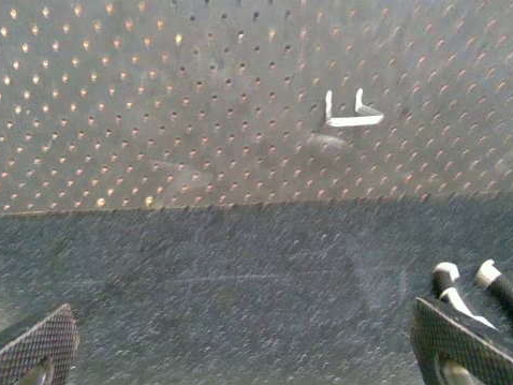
One statement says the pegboard seen at (86,105) is right of the image centre; another says it is left. Which should be accepted, the first or the second?
the second
After a left-right mirror of this image, would the part of the pegboard seen at (86,105) sit in the right or left half?
right
